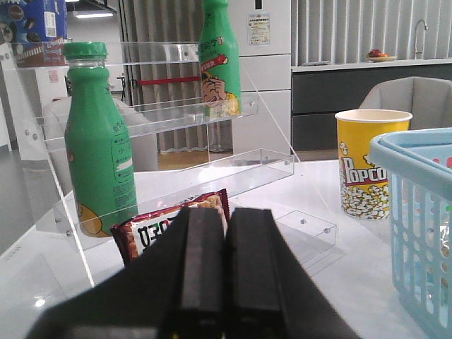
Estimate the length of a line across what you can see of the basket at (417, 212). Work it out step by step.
Actual span ≈ 20.3 cm
Opposite edges: (409, 131), (409, 314)
Apparent span = 314 - 131 = 183 px
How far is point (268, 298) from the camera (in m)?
0.07
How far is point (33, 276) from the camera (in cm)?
49.5
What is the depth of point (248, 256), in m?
0.08
